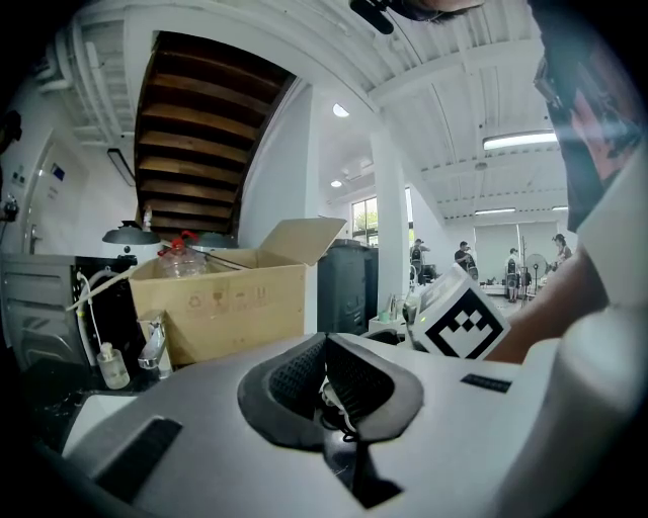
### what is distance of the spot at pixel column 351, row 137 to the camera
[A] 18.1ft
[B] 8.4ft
[B] 8.4ft

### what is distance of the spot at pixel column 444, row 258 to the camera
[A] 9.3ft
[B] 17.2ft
[B] 17.2ft

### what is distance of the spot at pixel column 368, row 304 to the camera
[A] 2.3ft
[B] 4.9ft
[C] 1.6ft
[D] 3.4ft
[B] 4.9ft

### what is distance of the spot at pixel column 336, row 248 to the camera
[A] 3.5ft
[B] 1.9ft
[A] 3.5ft

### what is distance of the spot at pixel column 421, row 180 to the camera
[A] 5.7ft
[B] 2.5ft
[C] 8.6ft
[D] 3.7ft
[C] 8.6ft

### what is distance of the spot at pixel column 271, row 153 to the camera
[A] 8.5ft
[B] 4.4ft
[B] 4.4ft

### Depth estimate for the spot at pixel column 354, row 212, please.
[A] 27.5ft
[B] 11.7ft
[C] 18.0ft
[C] 18.0ft

